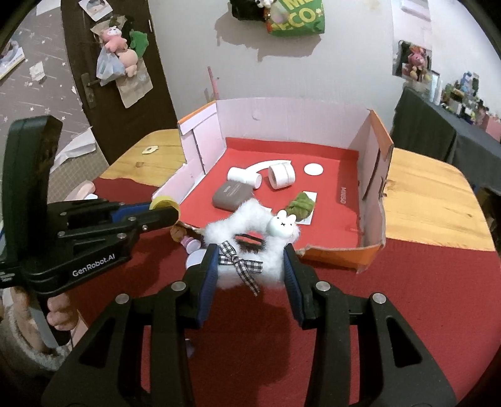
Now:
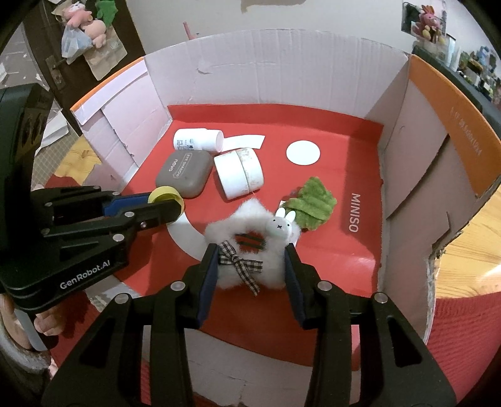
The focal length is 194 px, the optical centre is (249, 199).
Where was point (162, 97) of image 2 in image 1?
[222, 131]
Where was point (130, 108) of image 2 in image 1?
[206, 133]
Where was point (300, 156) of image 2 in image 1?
[312, 171]
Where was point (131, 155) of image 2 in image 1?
[203, 164]
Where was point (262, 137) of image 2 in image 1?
[289, 161]
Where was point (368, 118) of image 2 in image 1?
[349, 148]
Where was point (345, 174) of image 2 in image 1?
[337, 179]
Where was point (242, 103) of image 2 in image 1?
[277, 140]
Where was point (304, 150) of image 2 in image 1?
[314, 168]
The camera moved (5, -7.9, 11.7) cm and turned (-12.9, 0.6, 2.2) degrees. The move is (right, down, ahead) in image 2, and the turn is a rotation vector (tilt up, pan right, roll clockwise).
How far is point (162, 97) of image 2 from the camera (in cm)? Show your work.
Match in image 1: (222, 131)
Lens distortion: too large to triangulate
Depth by eye ≈ 20.9 cm
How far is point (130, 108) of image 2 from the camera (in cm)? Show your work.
Match in image 1: (206, 133)
Lens distortion: too large to triangulate
Depth by eye ≈ 17.3 cm
